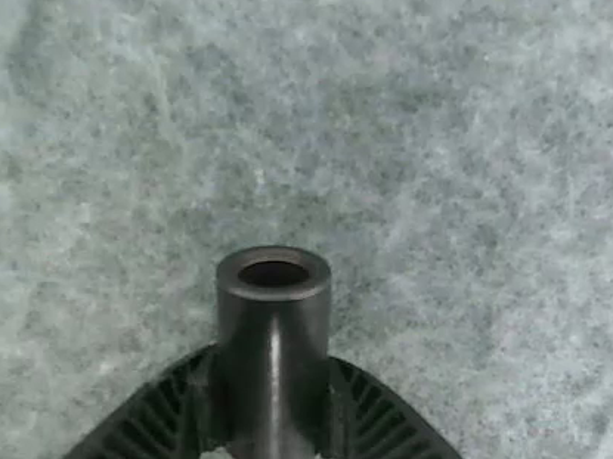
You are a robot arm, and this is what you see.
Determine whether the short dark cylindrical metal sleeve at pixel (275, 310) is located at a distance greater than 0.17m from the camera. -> No
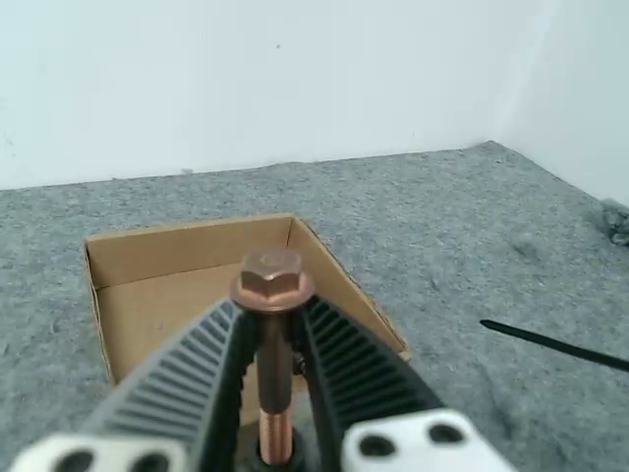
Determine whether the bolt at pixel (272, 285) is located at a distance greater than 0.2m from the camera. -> No
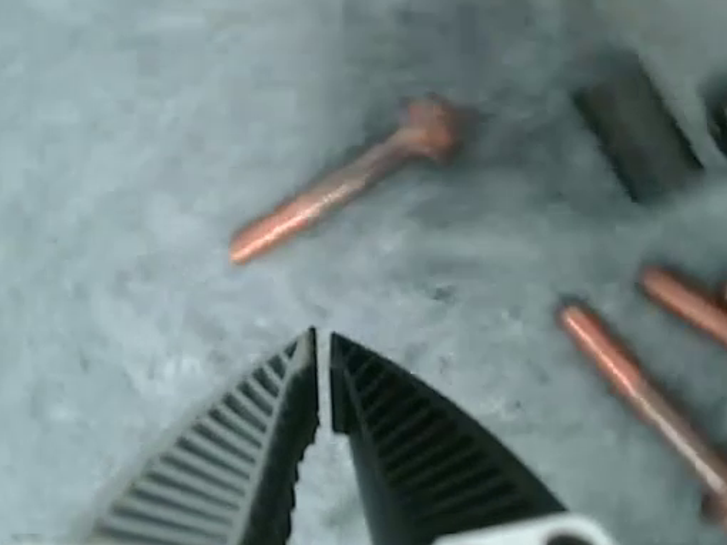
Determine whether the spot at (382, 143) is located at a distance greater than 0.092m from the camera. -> Yes
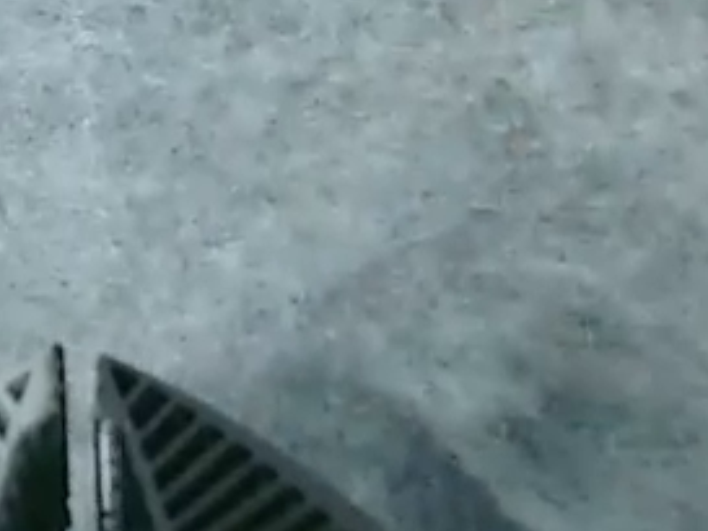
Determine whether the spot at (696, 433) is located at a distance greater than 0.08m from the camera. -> Yes
